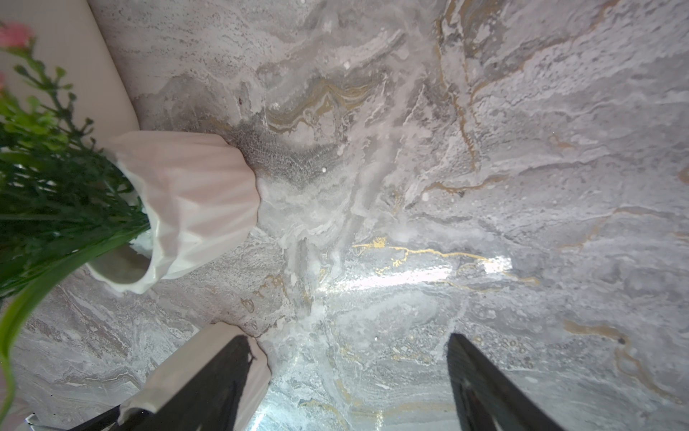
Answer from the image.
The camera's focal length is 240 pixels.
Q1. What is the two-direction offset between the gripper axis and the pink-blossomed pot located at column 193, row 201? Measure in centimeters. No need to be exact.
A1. left by 9, up by 3

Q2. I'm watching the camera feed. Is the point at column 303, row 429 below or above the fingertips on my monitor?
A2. below

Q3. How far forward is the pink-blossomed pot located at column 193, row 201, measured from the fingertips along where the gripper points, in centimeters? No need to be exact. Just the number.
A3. 6

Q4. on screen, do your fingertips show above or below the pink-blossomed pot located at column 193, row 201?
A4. below

